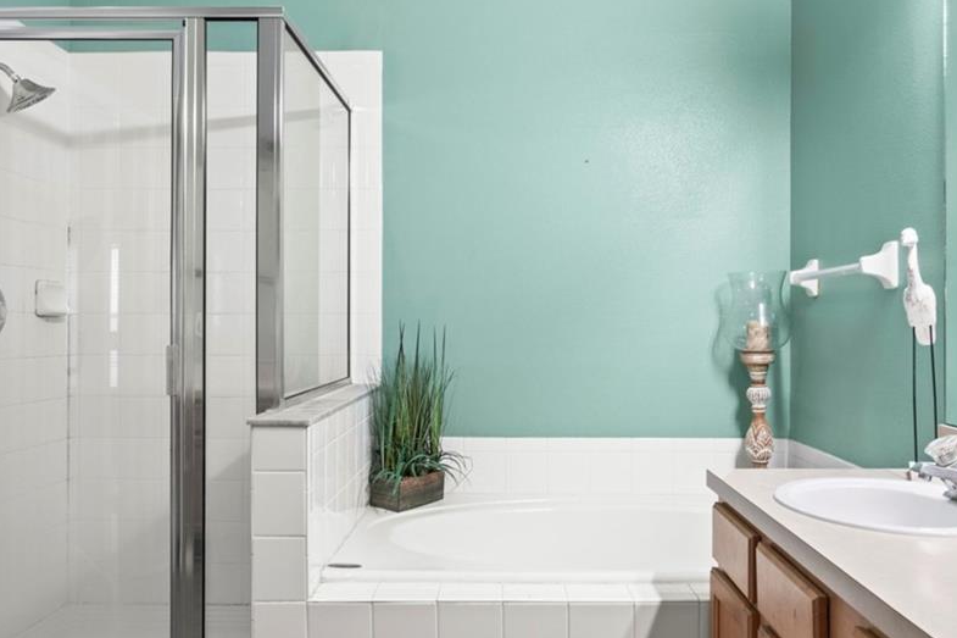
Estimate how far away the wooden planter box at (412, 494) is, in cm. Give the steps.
Endpoints: (369, 497), (445, 488)
True span ≈ 22.7 cm
Span in the image = sqrt((445 - 369)^2 + (497 - 488)^2) = 77 px
Focal length ≈ 920 px
Depth = focal length * true span / span in the image = 920 * 22.7 / 77 = 271.2 cm
